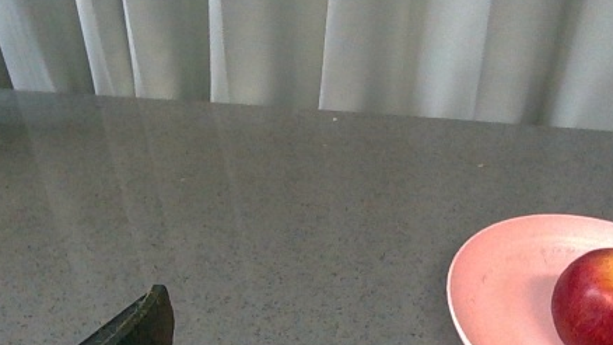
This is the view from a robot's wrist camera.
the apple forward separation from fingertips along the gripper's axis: 200 millimetres
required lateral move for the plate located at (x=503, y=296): right
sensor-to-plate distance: 444 millimetres
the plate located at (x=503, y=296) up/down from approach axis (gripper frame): down 224 millimetres
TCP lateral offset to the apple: right 160 millimetres
